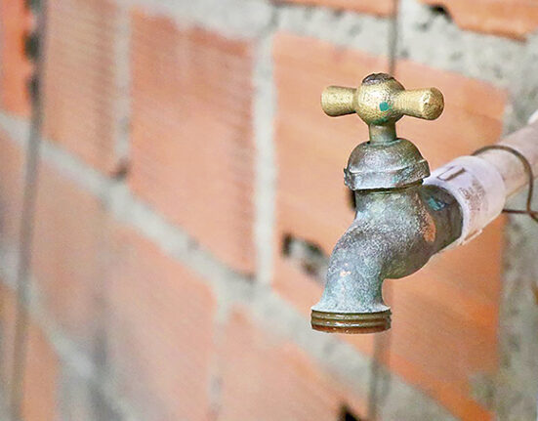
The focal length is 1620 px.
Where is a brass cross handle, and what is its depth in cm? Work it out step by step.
Location: (382, 104)
Opposite edges: (321, 102), (443, 105)
Span in pixels = sqrt((443 - 321)**2 + (105 - 102)**2) = 122 px
Actual span ~ 4.4 cm
Distance from the camera = focal length * actual span / span in pixels = 1620 * 4.4 / 122 = 58.4 cm
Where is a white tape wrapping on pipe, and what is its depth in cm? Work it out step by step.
Location: (472, 192)
Opposite edges: (459, 157), (484, 226)
Span in pixels = sqrt((484 - 459)**2 + (226 - 157)**2) = 73 px
Actual span ~ 2.8 cm
Distance from the camera = focal length * actual span / span in pixels = 1620 * 2.8 / 73 = 62.1 cm
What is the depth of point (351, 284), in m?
0.576
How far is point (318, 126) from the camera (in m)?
0.892
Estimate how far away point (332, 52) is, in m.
0.867
